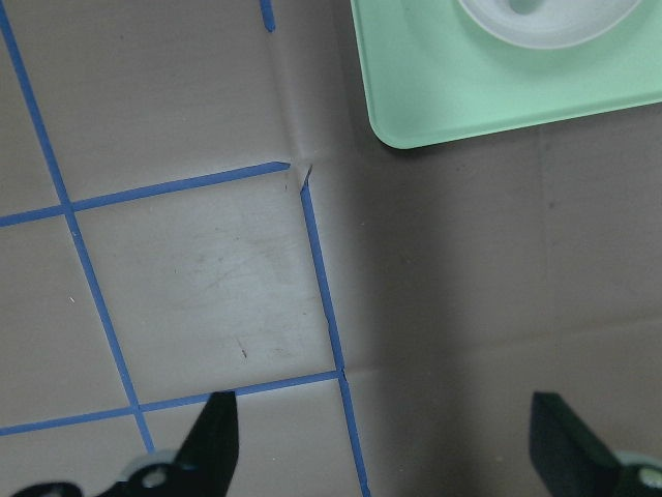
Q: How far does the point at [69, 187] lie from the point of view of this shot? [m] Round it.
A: 0.47 metres
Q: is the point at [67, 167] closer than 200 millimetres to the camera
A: No
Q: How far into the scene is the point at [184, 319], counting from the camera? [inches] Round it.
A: 20 inches
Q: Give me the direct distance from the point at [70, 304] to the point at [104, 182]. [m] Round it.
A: 0.14 metres
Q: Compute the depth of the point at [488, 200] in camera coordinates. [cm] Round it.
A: 49 centimetres
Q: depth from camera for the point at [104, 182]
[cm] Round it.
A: 47 centimetres
